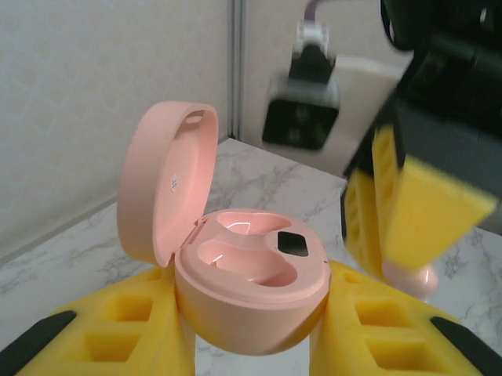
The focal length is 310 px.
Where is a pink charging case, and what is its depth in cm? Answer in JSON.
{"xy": [245, 281], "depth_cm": 6.5}
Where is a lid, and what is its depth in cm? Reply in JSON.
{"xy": [182, 153], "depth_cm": 9.2}
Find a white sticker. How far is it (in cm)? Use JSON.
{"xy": [175, 178], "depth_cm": 8.9}
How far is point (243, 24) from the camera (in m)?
0.78
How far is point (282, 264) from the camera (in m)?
0.08
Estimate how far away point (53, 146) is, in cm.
52.0
